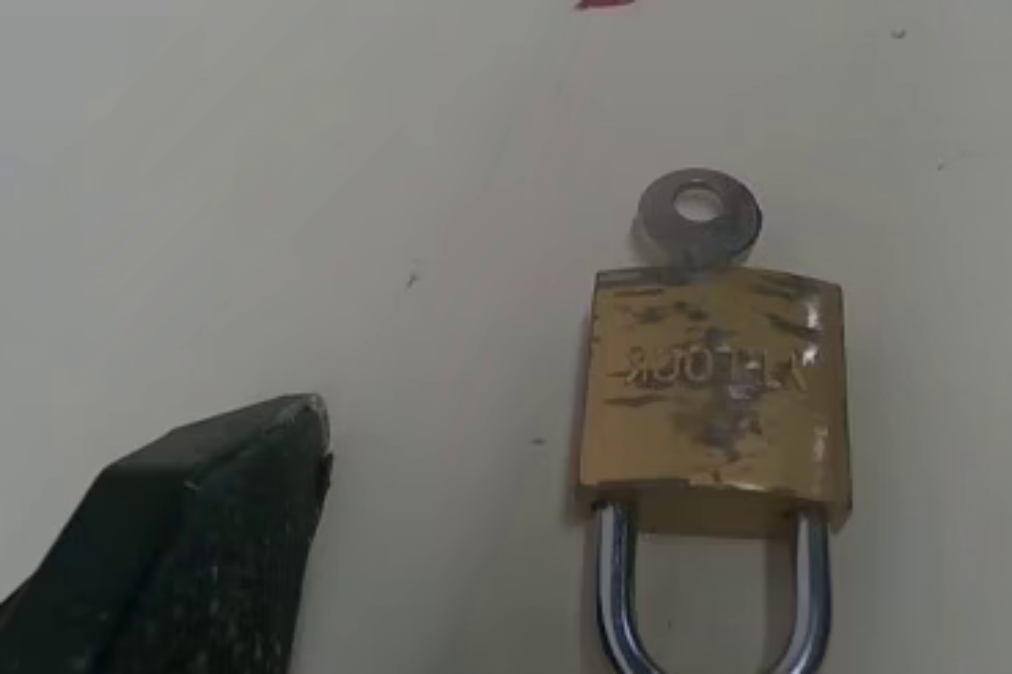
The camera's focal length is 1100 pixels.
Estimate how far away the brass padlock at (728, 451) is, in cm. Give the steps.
True span ≈ 2.3 cm
Edge pixels: (578, 451), (848, 451)
Span in pixels = 848 − 578 = 270 px
Depth = focal length × true span / span in pixels = 1100 × 2.3 / 270 = 9.4 cm
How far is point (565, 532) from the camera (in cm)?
10.3
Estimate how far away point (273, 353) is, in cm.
11.3
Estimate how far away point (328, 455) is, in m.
0.105
